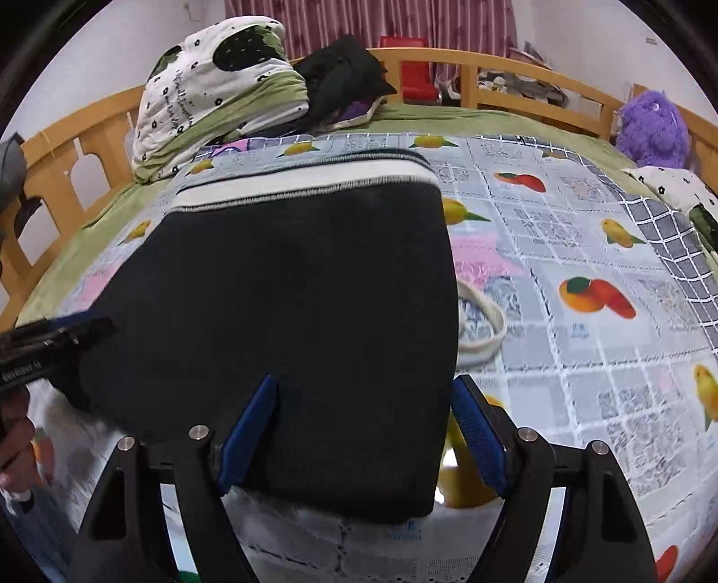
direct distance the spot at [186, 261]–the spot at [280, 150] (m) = 0.40
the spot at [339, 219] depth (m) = 0.17
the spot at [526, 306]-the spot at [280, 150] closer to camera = spot at [526, 306]
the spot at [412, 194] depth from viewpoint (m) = 0.17
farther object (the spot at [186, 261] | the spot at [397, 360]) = spot at [186, 261]
